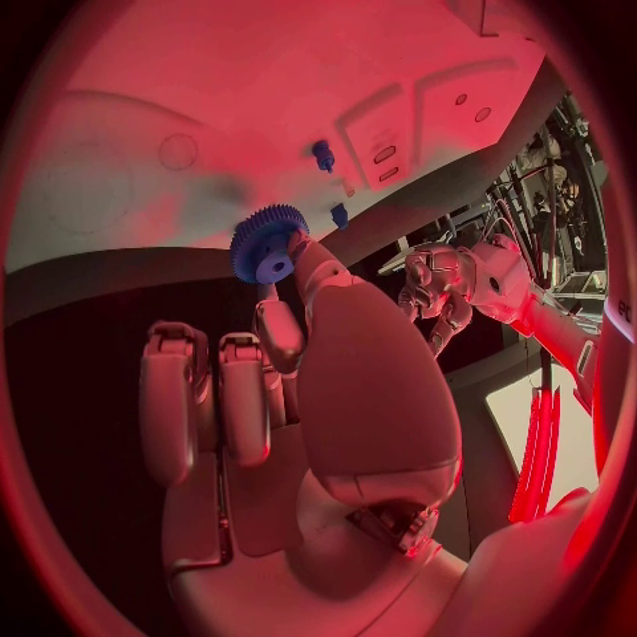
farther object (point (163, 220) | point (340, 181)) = point (340, 181)
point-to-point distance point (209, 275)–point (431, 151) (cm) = 32.3
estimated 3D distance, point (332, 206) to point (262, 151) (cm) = 12.9
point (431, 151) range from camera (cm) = 14.3
